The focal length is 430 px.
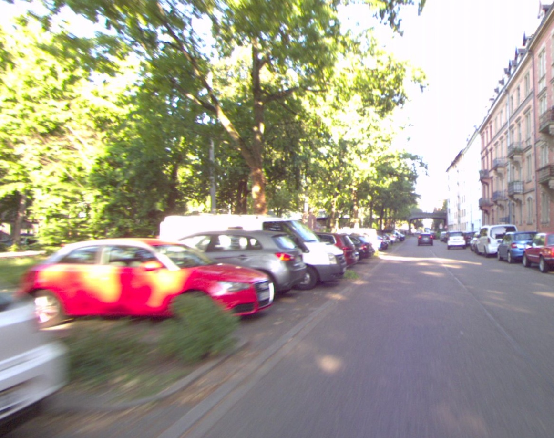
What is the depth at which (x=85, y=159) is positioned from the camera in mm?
26753

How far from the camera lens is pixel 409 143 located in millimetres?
26896

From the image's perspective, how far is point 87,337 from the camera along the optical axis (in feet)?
18.6

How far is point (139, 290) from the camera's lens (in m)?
7.63

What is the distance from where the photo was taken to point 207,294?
7.27m

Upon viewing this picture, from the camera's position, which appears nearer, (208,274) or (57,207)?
(208,274)

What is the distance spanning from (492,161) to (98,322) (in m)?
52.4

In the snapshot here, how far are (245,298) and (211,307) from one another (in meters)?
0.53

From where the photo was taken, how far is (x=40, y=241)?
27.4 meters

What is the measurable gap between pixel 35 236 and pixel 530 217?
3322 cm

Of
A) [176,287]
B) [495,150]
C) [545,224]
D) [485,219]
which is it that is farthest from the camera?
[485,219]

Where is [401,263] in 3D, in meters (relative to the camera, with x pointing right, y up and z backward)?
(6.41, -2.27, -21.45)

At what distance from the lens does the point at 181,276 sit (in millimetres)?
7760

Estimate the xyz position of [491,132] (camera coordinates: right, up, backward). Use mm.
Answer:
(27018, 11194, -50251)

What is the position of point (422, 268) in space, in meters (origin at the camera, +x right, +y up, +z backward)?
(6.24, -2.12, -17.72)

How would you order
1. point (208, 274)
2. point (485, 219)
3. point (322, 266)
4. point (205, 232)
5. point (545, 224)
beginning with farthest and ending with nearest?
point (485, 219), point (545, 224), point (205, 232), point (322, 266), point (208, 274)

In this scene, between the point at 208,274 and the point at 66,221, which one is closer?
the point at 208,274

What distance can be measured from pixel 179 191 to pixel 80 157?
19.7 feet

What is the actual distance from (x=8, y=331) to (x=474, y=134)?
6737 centimetres

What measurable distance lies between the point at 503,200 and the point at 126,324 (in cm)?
4349

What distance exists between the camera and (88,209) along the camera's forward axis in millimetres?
28539

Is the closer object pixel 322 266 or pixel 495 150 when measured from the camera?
pixel 322 266

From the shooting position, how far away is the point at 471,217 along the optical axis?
69.3m
